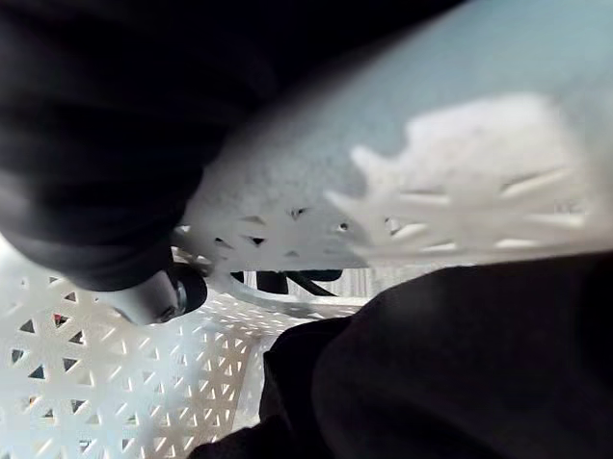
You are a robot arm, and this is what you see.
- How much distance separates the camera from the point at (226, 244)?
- approximately 8.6 centimetres
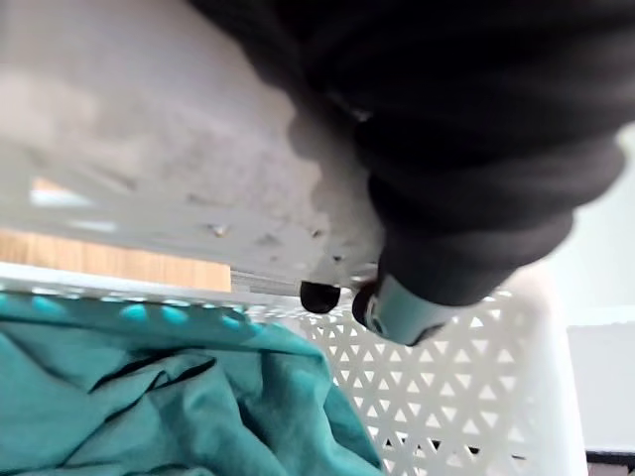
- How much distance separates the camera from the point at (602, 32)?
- approximately 3.1 centimetres
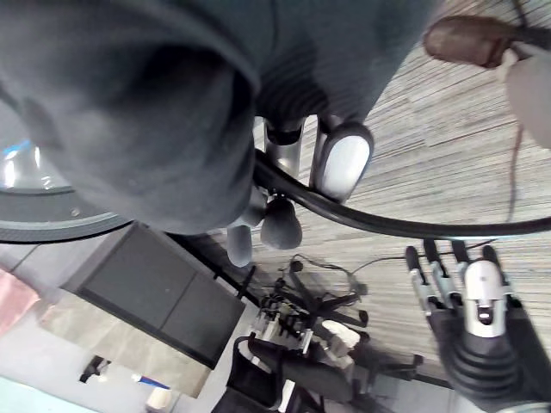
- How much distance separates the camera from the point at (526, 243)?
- approximately 76.0 centimetres
